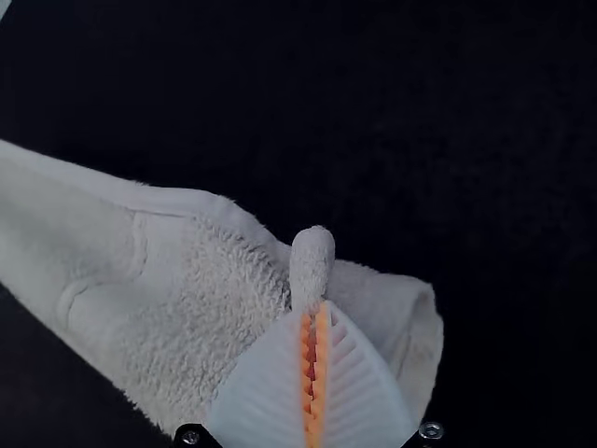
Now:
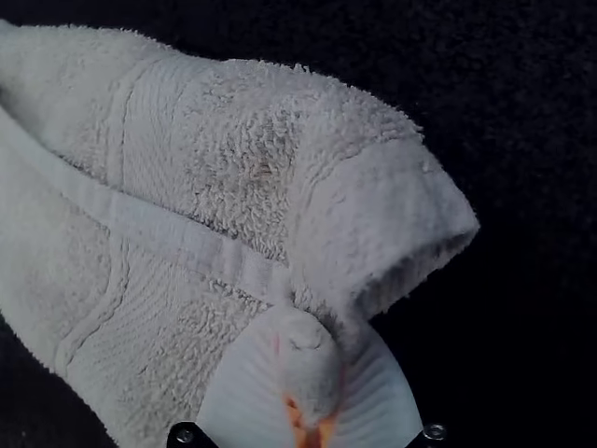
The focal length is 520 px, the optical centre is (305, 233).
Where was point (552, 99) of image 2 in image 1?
[463, 296]
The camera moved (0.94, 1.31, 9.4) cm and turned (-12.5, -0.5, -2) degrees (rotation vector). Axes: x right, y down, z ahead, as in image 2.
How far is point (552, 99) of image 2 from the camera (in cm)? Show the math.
Match in image 1: (463, 296)
Lens distortion: too large to triangulate
Estimated depth: about 9.3 cm
